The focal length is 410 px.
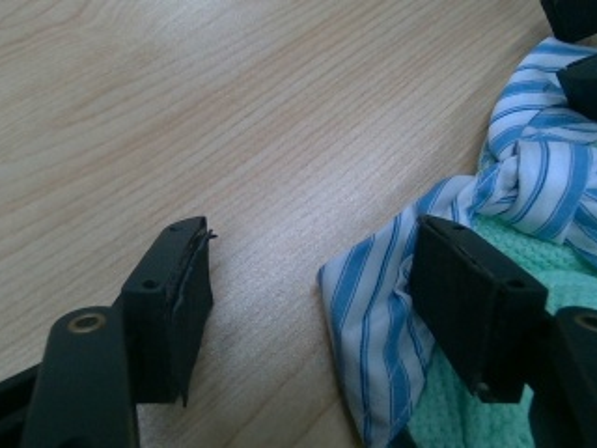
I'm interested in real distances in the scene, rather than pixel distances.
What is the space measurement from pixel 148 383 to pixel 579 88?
0.135 m

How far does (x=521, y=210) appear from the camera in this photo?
0.108 metres

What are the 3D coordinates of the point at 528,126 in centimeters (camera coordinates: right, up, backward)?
(6.8, 2.9, -12.4)

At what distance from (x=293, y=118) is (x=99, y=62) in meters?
0.068

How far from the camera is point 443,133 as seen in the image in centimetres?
13.4

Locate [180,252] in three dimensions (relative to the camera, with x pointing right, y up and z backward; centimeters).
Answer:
(-2.3, -0.6, -7.7)

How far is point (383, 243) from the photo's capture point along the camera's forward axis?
3.72 inches

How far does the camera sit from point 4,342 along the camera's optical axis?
0.097 metres

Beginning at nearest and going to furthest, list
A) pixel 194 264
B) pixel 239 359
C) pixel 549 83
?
pixel 194 264 < pixel 239 359 < pixel 549 83

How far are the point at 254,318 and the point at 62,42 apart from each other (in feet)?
0.372

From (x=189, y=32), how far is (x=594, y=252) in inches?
5.29

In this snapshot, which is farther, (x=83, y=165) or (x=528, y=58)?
(x=528, y=58)

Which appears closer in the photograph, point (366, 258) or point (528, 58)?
point (366, 258)

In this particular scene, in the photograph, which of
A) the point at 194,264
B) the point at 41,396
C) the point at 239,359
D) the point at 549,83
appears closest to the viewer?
the point at 41,396

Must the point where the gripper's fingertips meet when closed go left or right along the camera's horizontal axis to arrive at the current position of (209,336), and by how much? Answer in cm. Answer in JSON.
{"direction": "left", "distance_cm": 2.4}

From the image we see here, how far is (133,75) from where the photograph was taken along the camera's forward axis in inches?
5.10

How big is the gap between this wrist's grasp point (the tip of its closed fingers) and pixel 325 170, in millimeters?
27

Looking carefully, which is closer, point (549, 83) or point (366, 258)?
point (366, 258)

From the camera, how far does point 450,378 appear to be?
8.7 centimetres

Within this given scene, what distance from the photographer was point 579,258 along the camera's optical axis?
100 millimetres

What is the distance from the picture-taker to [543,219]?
0.108 metres

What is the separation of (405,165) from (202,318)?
3.02 inches

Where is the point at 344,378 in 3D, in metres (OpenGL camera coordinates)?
(0.011, -0.037, -0.099)

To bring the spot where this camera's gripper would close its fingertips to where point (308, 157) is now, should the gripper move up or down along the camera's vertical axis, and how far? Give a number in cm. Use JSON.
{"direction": "up", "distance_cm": 2.8}

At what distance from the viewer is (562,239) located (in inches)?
4.05

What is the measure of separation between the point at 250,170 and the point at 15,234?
6.9 cm

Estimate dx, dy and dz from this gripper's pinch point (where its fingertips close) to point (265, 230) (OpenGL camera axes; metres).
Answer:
(-0.011, 0.006, -0.002)
